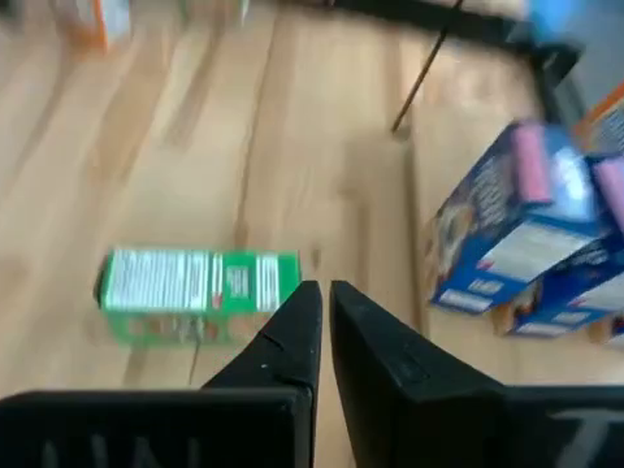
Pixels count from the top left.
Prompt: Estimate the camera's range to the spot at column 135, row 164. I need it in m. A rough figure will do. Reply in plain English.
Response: The range from the camera to the spot at column 135, row 164 is 0.37 m.

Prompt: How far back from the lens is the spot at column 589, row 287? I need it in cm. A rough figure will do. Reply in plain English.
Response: The distance between the lens and the spot at column 589, row 287 is 24 cm.

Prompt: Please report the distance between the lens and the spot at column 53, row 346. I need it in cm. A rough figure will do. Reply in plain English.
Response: The spot at column 53, row 346 lies at roughly 28 cm from the camera.

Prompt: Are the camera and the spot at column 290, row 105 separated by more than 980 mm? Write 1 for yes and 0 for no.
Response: 0

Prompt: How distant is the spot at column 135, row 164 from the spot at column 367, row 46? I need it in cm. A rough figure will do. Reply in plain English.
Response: The distance from the spot at column 367, row 46 to the spot at column 135, row 164 is 33 cm.

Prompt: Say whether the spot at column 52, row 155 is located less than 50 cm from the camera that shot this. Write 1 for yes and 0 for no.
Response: 1

